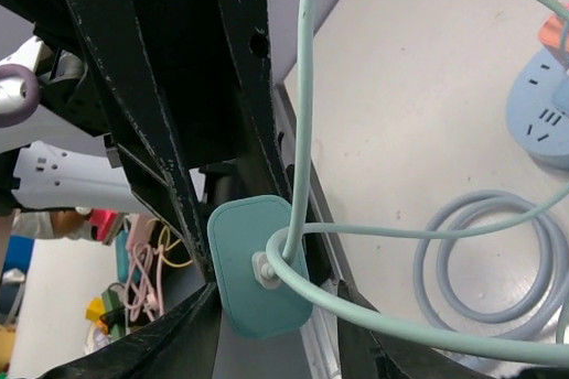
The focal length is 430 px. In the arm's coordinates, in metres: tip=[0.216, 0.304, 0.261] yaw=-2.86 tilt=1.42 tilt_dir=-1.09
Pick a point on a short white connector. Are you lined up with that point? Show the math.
Short white connector: pixel (266, 277)
Spot straight below the gripper: (277, 290)
Gap right in the picture ≈ 0.014 m, ignoring height (the point only appears left of the landing spot because of the viewpoint)
Gap up in the picture ≈ -0.002 m
Picture right, in the arm's axes = (cos(yaw), sin(yaw)) = (cos(-2.86), sin(-2.86)) = (-0.961, -0.278)
Picture up, in the arm's axes = (-sin(yaw), cos(yaw)) = (0.278, -0.961)
Move = gap right · picture right + gap up · picture up = 0.014 · (-0.961, -0.278) + (-0.002) · (0.278, -0.961) = (-0.014, -0.002) m
New position = tip + move = (0.216, 0.304) + (-0.014, -0.002) = (0.202, 0.302) m
Distance to move = √((-0.014)² + (-0.002)²) = 0.014 m
Lined up (within 0.02 m)? 0.014 < 0.02, so yes
